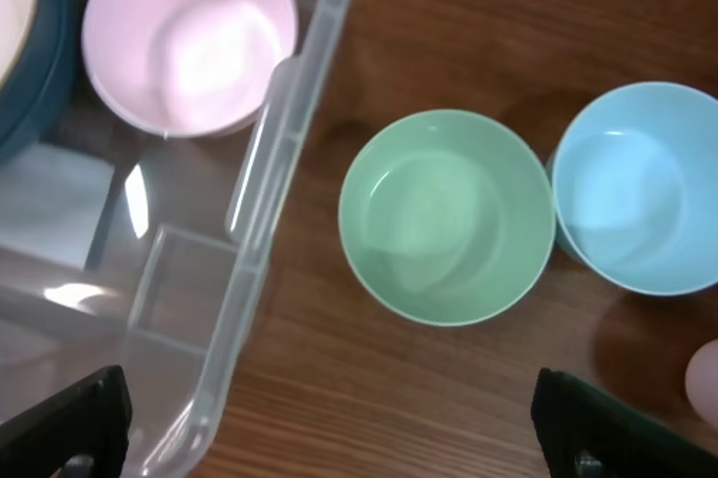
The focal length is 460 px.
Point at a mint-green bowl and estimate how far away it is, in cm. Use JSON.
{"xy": [447, 216], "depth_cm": 29.8}
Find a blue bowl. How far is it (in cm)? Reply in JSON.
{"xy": [661, 186], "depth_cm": 30.0}
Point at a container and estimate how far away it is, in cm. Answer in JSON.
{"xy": [12, 321], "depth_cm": 29.2}
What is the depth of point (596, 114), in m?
0.269
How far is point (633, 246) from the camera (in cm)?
29.6
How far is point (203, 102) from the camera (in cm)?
29.0
